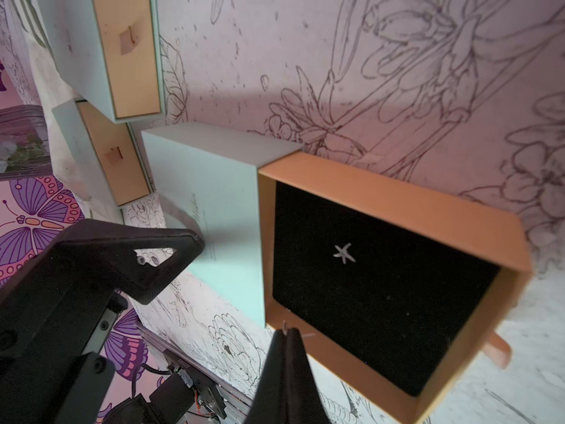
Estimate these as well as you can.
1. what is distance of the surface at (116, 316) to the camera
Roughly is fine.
17 cm.
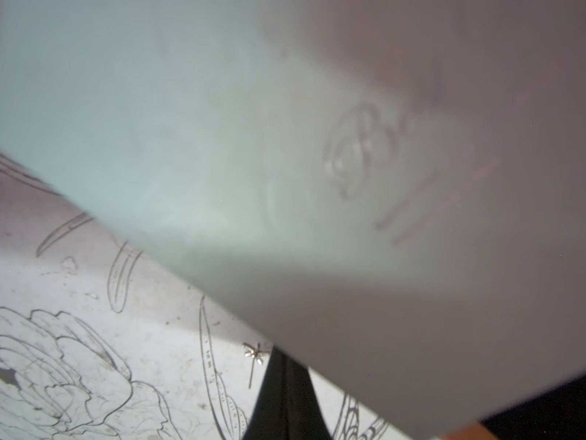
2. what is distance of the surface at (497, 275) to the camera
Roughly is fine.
4 cm.
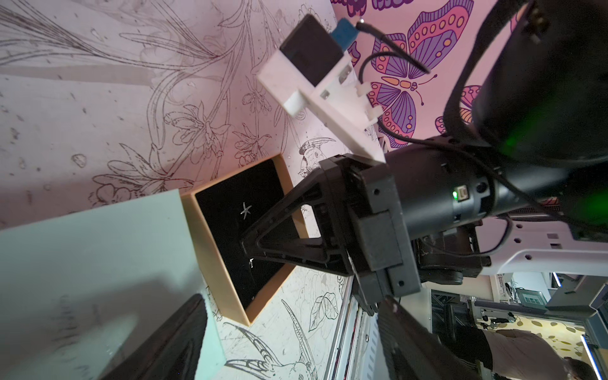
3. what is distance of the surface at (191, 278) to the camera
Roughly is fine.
11 cm.
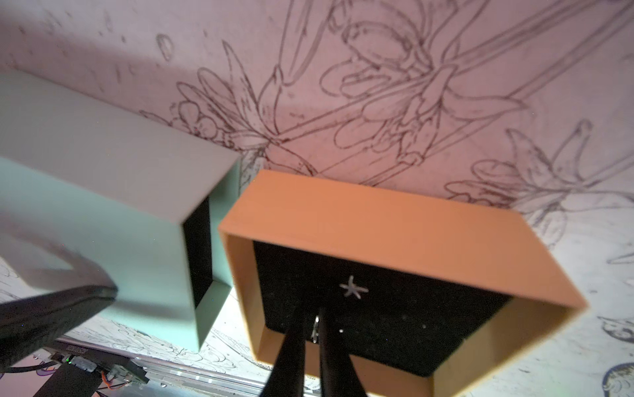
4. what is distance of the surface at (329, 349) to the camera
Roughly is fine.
7 cm.
